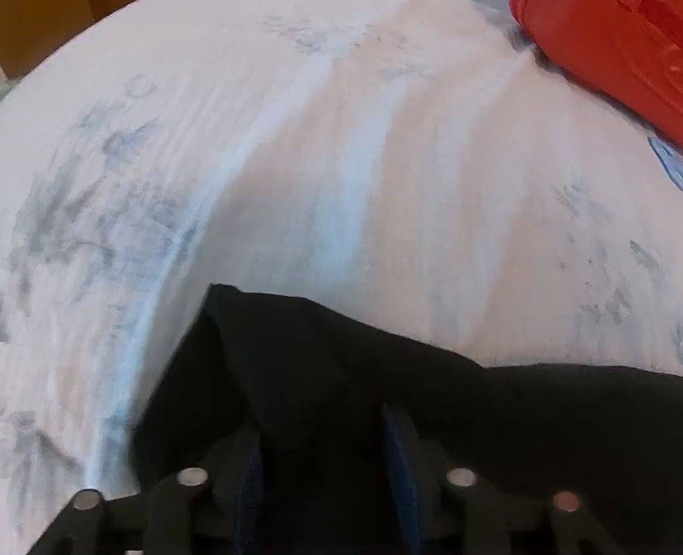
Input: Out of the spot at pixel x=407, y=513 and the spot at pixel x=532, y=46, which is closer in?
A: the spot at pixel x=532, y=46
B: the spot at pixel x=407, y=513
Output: B
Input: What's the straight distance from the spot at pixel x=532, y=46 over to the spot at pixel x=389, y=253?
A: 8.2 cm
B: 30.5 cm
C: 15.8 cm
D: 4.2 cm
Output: B
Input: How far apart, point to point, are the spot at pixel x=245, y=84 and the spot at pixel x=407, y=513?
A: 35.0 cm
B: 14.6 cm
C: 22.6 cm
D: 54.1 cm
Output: C
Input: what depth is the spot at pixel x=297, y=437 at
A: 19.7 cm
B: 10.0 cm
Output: B
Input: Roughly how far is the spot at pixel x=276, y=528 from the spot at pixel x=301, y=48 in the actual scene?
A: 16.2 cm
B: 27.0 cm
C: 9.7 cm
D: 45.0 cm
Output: B
